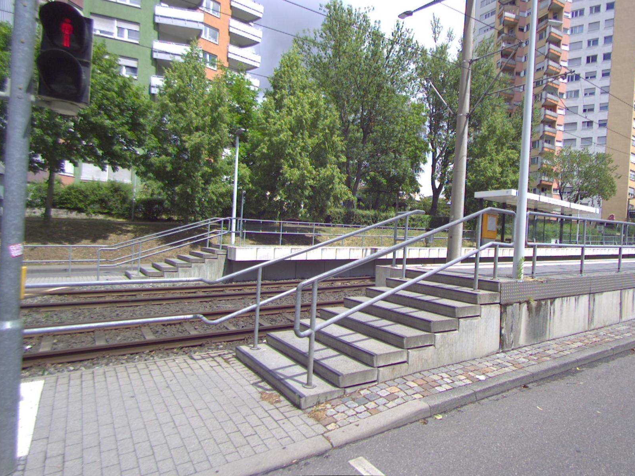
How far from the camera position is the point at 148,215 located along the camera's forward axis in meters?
25.2

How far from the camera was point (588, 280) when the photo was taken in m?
6.07

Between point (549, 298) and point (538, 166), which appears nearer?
point (549, 298)

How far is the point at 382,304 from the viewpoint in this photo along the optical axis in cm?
473

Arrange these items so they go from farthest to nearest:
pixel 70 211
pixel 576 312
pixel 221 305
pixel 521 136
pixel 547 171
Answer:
1. pixel 547 171
2. pixel 70 211
3. pixel 221 305
4. pixel 576 312
5. pixel 521 136

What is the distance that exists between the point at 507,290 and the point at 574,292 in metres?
1.87

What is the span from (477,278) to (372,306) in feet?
4.63

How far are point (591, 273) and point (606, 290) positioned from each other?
0.64 meters

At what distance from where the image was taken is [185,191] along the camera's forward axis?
19.8 metres

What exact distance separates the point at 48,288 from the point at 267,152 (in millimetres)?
14328

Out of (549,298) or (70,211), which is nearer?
(549,298)

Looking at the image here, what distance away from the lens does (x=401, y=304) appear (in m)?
4.89

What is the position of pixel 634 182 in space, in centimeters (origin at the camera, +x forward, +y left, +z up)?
(6422, -5470, 924)

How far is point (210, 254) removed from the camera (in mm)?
12549

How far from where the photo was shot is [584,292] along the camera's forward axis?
5.99 metres

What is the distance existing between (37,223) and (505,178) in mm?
33271

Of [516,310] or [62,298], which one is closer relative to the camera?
[516,310]

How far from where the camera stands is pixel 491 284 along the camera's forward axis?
15.7 feet

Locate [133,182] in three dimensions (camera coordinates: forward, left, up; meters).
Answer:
(30.31, 13.76, 3.99)

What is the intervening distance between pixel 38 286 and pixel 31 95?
8.64 metres

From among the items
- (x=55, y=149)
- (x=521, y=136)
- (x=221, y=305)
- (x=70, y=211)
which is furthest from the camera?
(x=70, y=211)

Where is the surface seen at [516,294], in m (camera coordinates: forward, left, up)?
(4.97, -2.62, -0.72)

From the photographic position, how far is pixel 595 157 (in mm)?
55371
